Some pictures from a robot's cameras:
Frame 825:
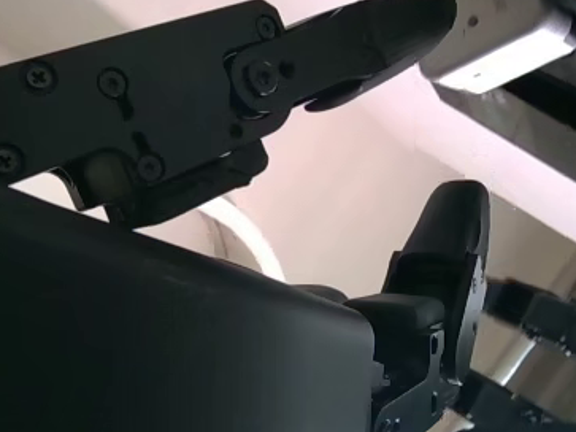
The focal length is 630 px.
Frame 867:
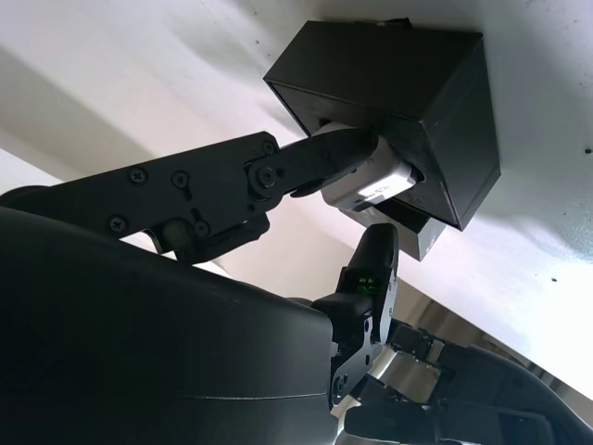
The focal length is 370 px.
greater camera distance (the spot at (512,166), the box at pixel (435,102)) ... the spot at (512,166)
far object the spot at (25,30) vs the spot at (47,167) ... the spot at (47,167)
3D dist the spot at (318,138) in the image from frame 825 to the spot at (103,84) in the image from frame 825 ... 109.8 centimeters
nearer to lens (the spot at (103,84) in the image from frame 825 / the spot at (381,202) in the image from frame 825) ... the spot at (103,84) in the image from frame 825
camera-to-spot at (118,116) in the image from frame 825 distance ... 8.5 centimeters
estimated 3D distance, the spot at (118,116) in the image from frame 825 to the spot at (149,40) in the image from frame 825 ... 1.2 centimeters
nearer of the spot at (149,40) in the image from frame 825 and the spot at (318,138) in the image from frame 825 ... the spot at (149,40) in the image from frame 825
